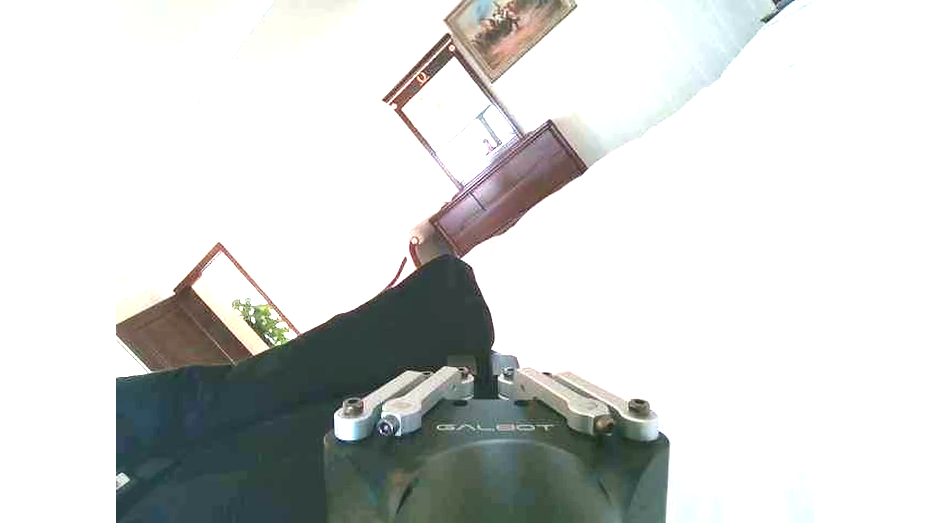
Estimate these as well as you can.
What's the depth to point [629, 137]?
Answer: approx. 3.23 meters
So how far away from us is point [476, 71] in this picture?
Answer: approx. 3.32 meters
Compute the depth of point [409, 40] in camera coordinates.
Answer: approx. 3.37 meters
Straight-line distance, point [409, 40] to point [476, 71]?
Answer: approx. 0.59 meters
